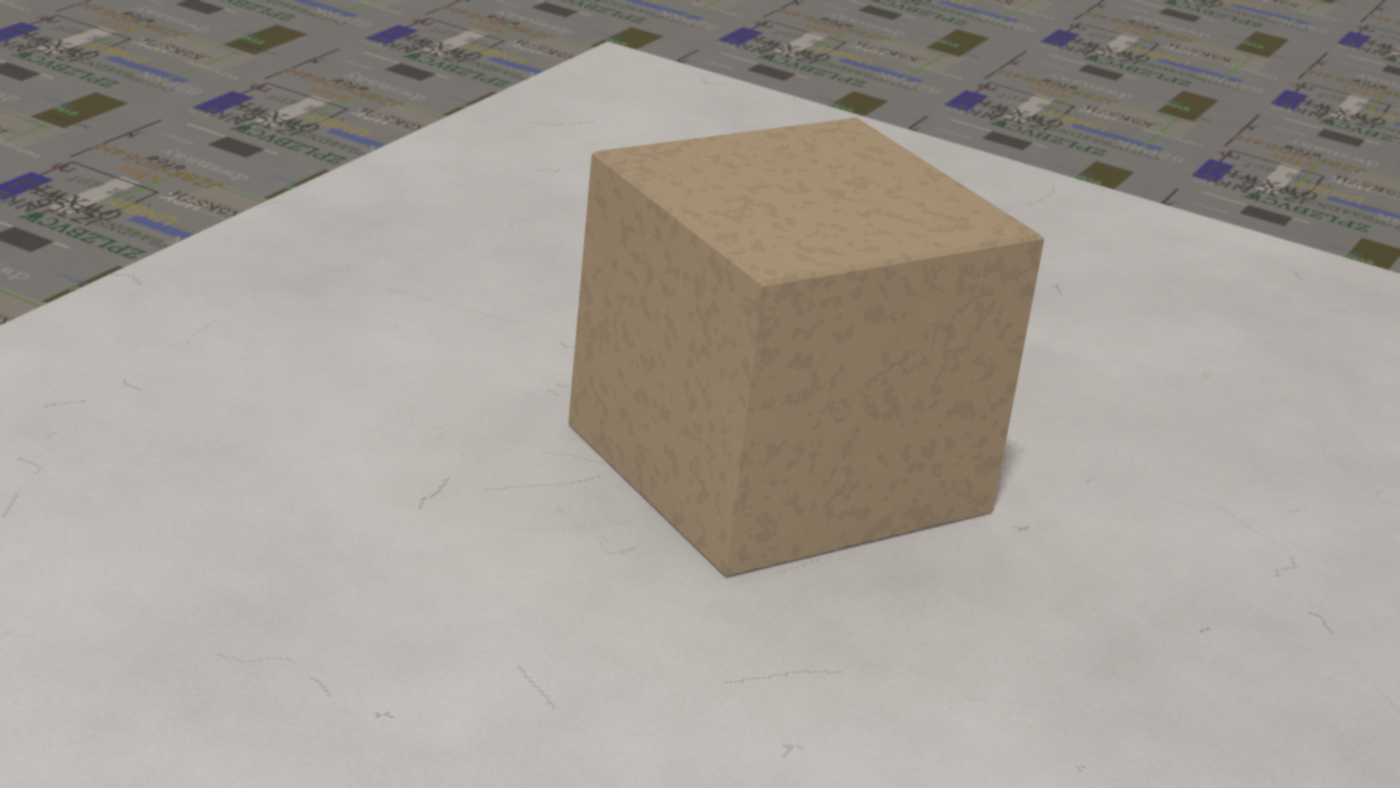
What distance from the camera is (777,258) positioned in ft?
1.372

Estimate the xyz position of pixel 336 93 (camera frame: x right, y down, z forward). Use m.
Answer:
(-0.437, -0.361, 2.758)

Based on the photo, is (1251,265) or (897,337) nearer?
(897,337)

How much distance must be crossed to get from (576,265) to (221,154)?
6.827 ft

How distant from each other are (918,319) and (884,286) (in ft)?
0.041

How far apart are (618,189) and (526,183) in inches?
5.97

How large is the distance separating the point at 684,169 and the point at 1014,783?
138mm

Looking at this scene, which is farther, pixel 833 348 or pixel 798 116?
pixel 798 116

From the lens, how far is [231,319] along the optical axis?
20.14 inches

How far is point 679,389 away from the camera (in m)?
0.441

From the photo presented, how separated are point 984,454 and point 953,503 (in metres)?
0.012

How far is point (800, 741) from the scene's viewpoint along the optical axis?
0.395 metres

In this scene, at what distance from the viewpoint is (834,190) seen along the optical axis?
449 mm

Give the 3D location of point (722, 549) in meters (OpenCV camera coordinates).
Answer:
(0.004, 0.030, 0.437)

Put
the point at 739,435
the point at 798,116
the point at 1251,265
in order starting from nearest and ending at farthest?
the point at 739,435 → the point at 1251,265 → the point at 798,116

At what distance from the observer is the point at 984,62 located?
10.184ft

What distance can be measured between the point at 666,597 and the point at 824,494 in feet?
0.123

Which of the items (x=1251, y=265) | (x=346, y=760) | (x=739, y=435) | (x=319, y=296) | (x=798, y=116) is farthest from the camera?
(x=798, y=116)

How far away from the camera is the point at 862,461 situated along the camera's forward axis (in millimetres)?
443

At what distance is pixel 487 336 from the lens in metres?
0.517

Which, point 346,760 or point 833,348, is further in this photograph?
point 833,348

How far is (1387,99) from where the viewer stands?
3142 millimetres

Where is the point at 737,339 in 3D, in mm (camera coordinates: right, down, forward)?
(7, -10, 419)
